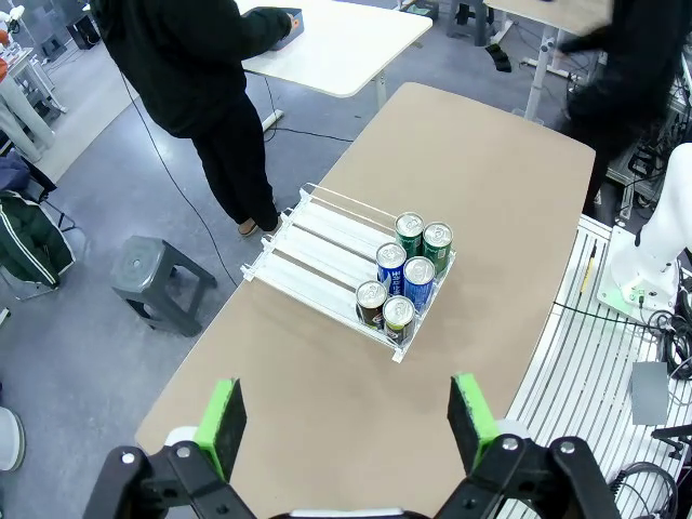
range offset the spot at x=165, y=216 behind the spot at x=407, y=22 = 0.85 m
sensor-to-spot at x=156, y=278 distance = 1.45 m
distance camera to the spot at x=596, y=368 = 0.75 m
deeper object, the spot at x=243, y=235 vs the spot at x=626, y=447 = the spot at x=243, y=235
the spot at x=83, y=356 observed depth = 1.75 m
